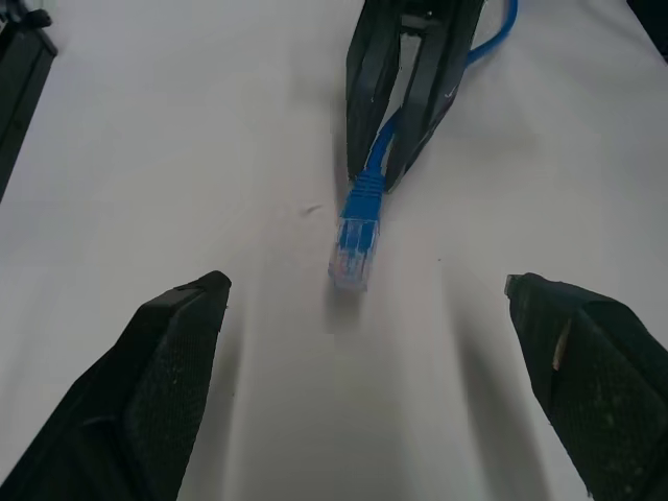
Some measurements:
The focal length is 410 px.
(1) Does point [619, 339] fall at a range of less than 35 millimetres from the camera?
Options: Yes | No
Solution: No
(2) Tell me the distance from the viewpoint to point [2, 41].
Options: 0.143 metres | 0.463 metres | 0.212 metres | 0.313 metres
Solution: 0.212 metres
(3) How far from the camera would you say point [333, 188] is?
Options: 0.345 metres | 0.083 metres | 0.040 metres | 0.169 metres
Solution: 0.169 metres
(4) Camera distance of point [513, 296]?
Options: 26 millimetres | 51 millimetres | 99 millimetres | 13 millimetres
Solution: 99 millimetres
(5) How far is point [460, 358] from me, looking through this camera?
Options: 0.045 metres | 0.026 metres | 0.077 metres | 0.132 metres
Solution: 0.132 metres
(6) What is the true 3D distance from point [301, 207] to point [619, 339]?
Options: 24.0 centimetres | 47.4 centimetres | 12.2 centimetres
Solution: 12.2 centimetres
